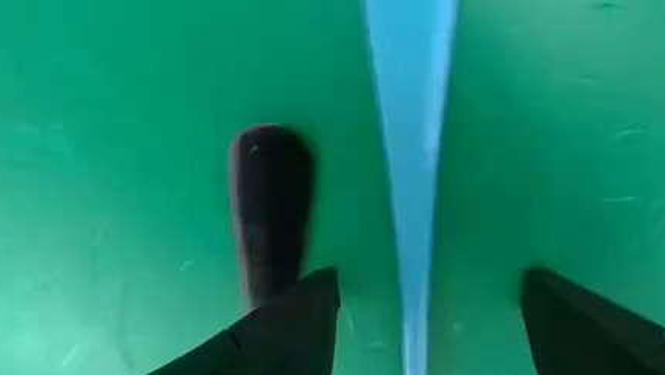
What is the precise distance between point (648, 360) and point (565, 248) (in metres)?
0.043

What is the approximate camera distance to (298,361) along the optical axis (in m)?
0.074

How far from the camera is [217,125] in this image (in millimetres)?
107

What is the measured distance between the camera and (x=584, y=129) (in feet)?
0.318

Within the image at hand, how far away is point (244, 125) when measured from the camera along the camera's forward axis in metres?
0.106

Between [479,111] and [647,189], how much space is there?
4.0cm

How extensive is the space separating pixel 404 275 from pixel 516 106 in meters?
0.043

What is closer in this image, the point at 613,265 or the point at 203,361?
the point at 203,361

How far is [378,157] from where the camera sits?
103mm

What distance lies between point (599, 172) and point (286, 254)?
0.069m

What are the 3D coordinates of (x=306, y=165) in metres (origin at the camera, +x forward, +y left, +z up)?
(0.105, 0.005, 0.005)

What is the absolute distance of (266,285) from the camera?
113 millimetres

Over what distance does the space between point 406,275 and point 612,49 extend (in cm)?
6.3

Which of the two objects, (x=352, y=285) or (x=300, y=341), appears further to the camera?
(x=352, y=285)

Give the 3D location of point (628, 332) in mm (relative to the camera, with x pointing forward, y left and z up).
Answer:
(70, -45, -22)

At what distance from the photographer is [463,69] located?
0.098 metres

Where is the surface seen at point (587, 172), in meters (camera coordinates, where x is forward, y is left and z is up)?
(0.099, -0.054, 0.003)

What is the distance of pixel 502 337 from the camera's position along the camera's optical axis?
11.1 cm

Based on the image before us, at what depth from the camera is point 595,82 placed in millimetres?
95

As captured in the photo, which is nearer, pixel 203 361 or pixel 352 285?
pixel 203 361

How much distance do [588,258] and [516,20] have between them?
5.3 cm
